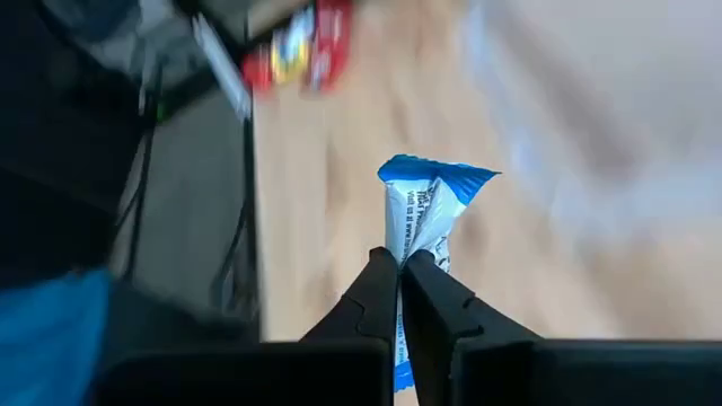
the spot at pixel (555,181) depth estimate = 13 in
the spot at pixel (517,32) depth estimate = 17 in
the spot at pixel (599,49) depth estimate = 15 in
